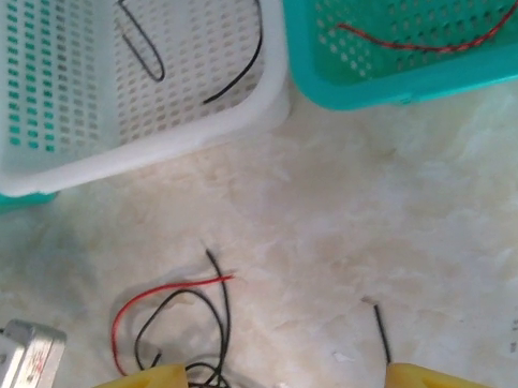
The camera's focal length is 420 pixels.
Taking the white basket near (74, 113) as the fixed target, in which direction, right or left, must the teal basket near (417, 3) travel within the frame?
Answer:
left
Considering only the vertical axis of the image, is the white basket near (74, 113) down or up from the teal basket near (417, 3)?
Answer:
down
